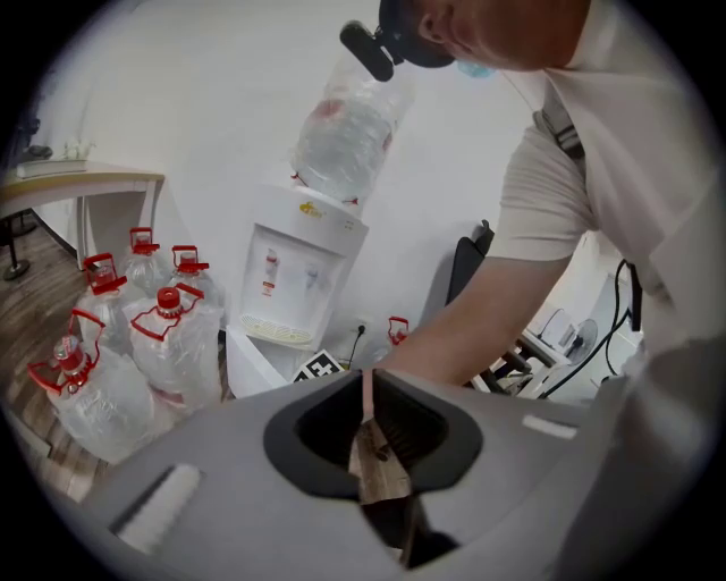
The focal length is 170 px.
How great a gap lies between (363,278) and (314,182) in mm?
466

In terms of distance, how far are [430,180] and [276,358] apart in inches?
36.99

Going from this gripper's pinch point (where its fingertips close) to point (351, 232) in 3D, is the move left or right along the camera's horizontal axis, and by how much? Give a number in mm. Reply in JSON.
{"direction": "left", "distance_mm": 38}

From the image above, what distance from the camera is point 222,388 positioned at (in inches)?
21.70

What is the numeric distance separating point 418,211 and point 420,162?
8.39 inches

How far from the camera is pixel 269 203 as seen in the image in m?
0.345

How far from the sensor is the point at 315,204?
36.7 cm

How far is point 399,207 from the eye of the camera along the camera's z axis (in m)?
0.678

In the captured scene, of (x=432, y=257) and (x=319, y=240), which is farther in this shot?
(x=432, y=257)

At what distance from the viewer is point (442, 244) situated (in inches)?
30.78

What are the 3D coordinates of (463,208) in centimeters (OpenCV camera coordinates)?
(48.6, -39.2, 71.9)

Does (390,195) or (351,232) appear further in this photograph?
(390,195)

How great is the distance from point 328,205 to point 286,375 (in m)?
0.599

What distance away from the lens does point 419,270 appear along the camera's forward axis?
819 millimetres

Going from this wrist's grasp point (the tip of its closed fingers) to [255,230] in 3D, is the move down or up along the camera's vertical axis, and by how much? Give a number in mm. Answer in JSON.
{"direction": "up", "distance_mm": 195}

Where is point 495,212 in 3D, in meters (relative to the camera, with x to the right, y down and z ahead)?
(0.716, -0.413, 0.750)

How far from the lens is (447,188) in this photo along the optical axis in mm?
671

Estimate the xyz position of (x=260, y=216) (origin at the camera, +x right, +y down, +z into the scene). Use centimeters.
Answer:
(-24.4, -17.2, 35.2)

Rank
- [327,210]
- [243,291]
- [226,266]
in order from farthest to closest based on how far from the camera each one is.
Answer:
[226,266]
[243,291]
[327,210]

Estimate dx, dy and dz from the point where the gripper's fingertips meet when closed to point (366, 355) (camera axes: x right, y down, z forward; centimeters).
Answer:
(0.8, 24.6, 62.1)

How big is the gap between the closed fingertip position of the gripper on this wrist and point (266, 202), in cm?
41.6

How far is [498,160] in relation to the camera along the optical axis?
24.83 inches

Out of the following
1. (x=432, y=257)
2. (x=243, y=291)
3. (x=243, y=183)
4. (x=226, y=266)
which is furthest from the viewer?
(x=432, y=257)

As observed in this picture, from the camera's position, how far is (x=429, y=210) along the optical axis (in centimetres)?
70.3

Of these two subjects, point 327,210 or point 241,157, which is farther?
point 241,157

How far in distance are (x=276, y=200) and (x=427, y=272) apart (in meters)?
0.725

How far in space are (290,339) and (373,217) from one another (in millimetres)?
561
